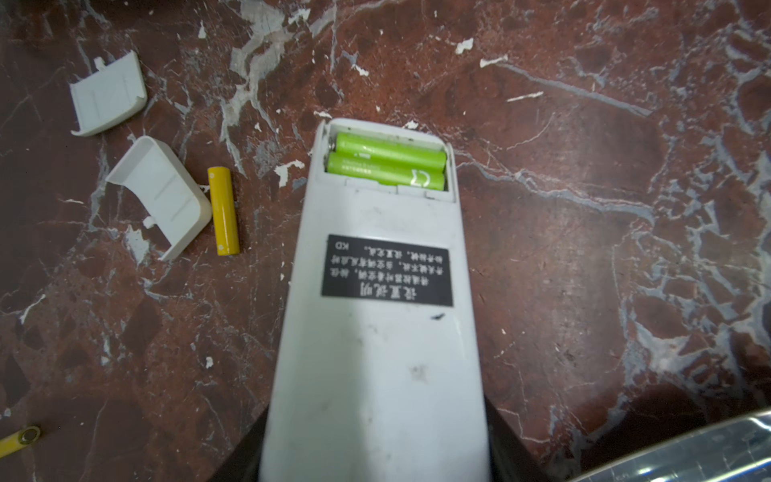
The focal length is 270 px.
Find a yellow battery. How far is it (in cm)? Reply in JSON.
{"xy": [221, 184], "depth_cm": 14.0}
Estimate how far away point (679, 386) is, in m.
0.114
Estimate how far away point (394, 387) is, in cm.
6.4
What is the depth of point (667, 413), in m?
0.115
